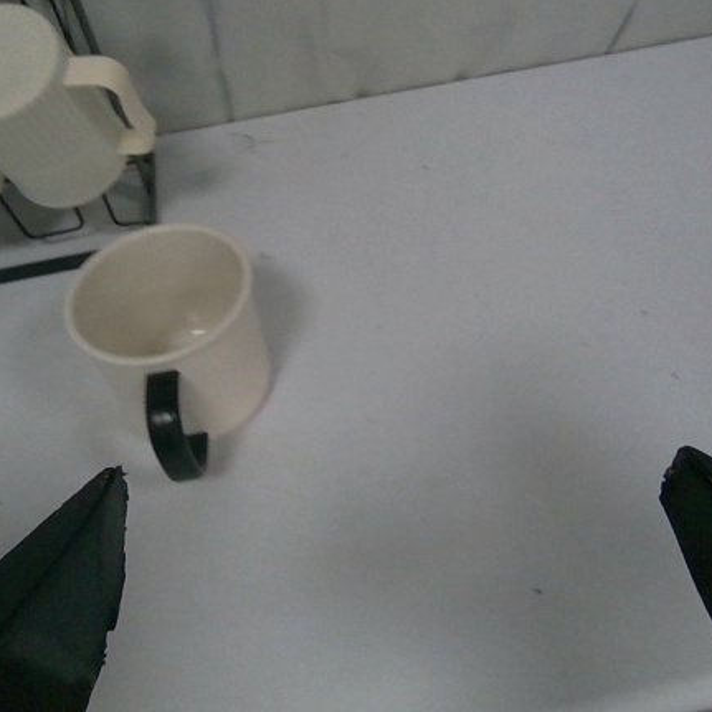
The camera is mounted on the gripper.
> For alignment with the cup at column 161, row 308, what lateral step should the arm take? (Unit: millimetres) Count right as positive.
-102
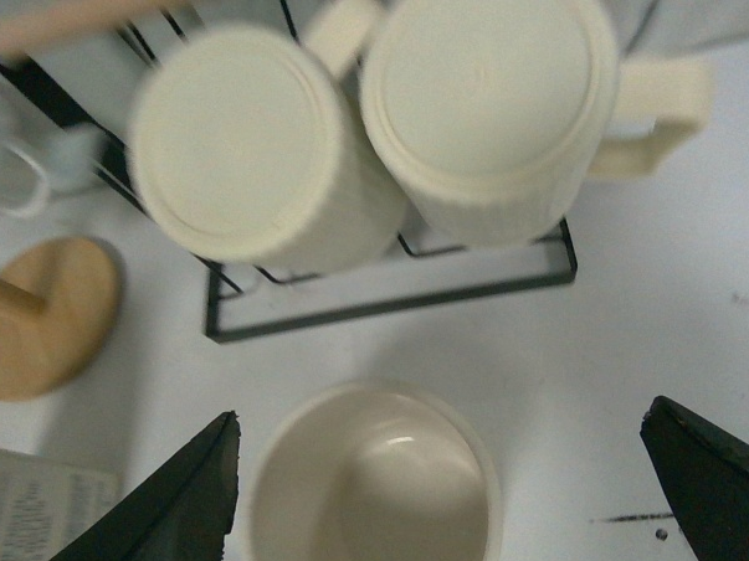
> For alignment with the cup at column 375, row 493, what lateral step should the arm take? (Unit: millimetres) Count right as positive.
-11
